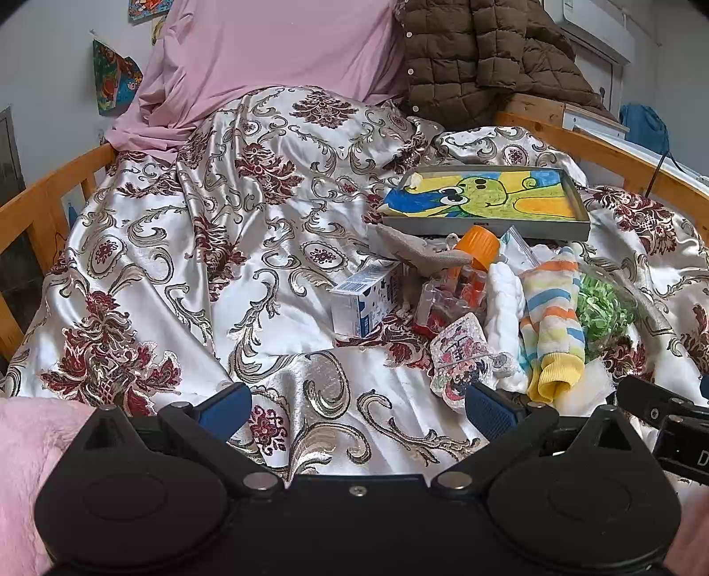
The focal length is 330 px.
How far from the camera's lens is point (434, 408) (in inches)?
10.35

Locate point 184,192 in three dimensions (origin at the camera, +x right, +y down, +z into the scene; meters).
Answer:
(-0.308, -0.199, 0.499)

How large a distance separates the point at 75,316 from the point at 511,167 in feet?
2.617

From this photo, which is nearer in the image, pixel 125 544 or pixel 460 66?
pixel 125 544

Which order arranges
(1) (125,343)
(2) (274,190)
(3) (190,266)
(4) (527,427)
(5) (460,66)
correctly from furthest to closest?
(5) (460,66) → (2) (274,190) → (3) (190,266) → (1) (125,343) → (4) (527,427)

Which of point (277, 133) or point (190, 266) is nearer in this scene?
point (190, 266)

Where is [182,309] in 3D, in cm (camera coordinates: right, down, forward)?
(-17.9, 0.3, 30.3)

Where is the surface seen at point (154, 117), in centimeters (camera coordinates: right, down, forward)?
(-58.8, -54.1, 70.1)

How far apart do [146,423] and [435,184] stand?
71.2cm

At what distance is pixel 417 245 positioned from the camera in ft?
1.121

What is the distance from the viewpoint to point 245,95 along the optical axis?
0.782m

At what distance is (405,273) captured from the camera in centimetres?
41.9

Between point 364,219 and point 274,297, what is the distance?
11.06 inches

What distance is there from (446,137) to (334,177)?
39.8 centimetres

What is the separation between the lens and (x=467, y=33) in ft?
2.337

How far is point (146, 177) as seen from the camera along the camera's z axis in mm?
619

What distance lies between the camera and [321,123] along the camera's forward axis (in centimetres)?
72.6

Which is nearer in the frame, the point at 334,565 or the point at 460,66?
the point at 334,565

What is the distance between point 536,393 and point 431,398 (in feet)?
0.348

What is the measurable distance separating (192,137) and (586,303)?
0.959m

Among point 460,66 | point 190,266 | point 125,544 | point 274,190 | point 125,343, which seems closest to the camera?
point 125,544

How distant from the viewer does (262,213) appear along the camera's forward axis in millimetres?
526

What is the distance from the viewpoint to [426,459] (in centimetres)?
22.0
